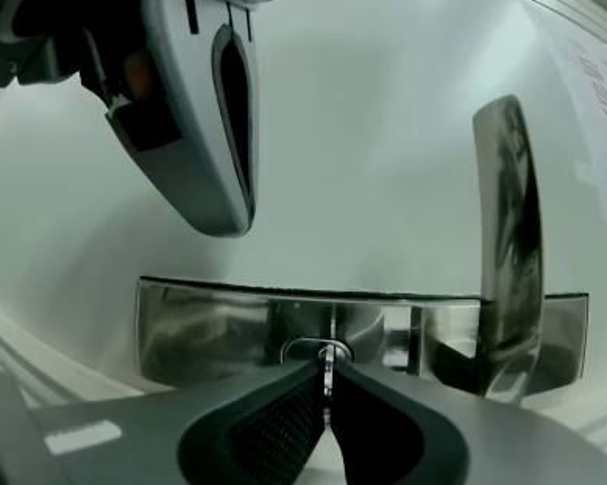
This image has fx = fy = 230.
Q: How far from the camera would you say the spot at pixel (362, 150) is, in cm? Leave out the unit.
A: 14.8
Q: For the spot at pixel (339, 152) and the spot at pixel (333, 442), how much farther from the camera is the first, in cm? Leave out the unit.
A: 3.9
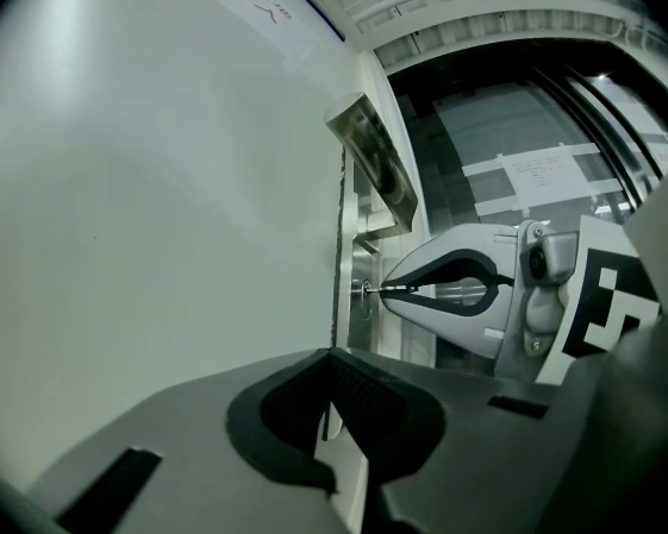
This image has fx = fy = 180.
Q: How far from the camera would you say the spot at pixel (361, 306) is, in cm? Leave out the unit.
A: 16.2
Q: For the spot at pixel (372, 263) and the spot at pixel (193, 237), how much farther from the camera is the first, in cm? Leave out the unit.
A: 12.0
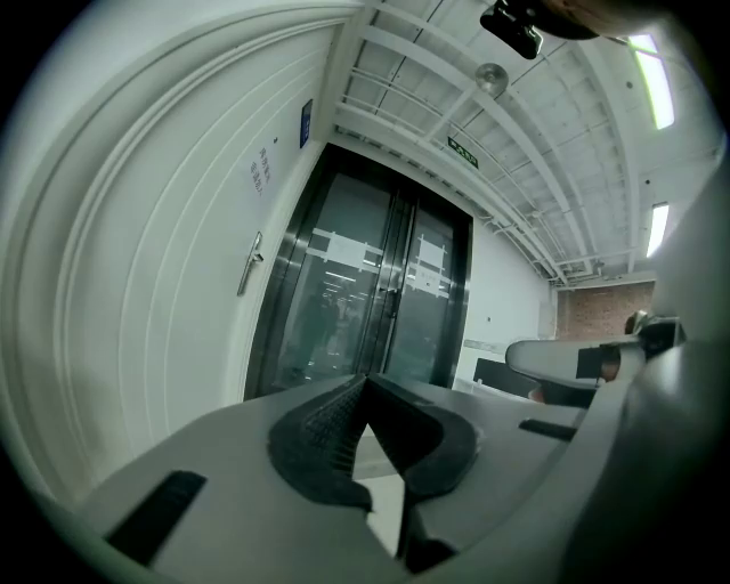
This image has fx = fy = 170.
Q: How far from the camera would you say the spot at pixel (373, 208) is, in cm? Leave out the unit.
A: 155.2
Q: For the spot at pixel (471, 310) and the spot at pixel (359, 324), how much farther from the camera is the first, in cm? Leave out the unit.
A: 28.3
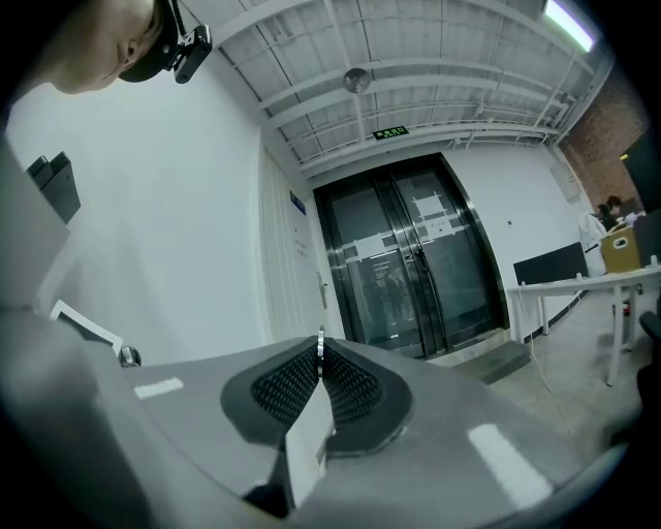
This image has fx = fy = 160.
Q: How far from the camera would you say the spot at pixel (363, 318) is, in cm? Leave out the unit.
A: 168.2
